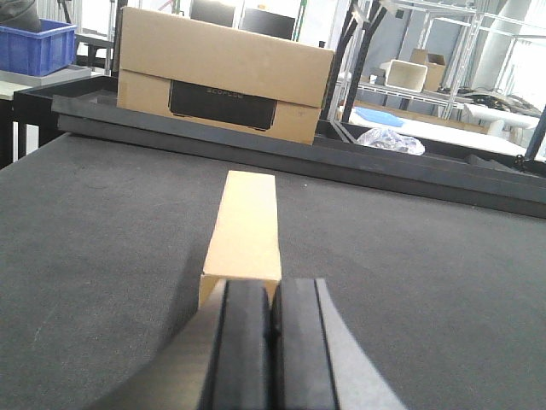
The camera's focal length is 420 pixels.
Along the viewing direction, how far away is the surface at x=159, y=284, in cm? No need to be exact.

Around 51 centimeters.

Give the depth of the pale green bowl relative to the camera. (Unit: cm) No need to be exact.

Pale green bowl not visible.

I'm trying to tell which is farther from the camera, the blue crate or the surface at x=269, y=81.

The blue crate.

